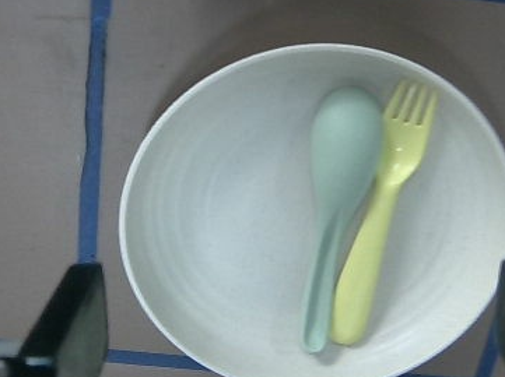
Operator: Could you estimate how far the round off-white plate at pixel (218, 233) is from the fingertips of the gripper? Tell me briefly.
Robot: roughly 7.7 inches
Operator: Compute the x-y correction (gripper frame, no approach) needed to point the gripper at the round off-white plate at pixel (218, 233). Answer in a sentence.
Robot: Shift 1.3 inches left and 2.5 inches down.
